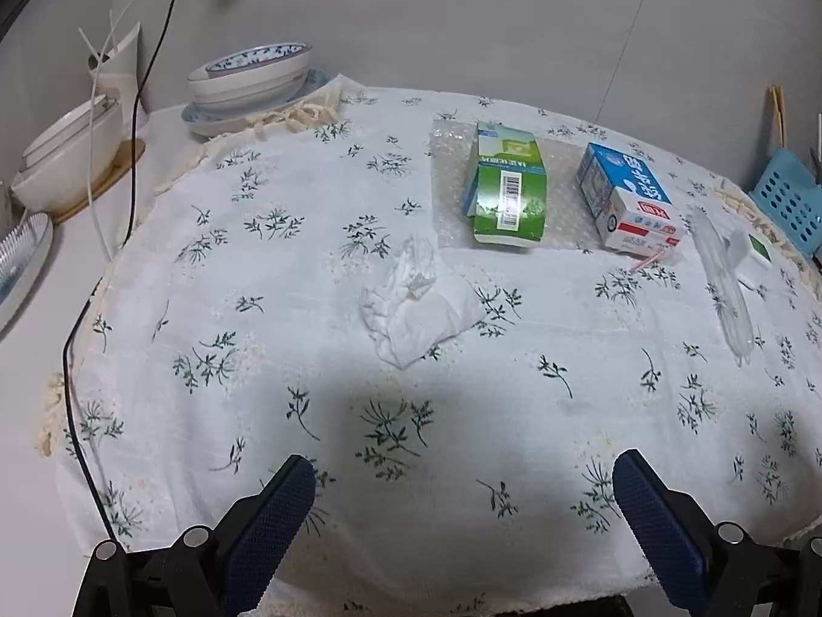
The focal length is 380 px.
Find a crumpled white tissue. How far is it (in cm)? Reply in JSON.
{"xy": [415, 299], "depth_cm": 20.1}
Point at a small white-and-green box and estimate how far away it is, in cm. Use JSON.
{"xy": [751, 256], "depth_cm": 28.9}
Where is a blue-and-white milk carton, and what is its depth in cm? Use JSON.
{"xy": [631, 198], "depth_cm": 25.4}
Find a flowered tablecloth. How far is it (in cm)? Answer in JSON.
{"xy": [406, 457], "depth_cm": 17.5}
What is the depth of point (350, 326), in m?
0.207
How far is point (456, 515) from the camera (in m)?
0.164
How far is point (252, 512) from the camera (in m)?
0.074
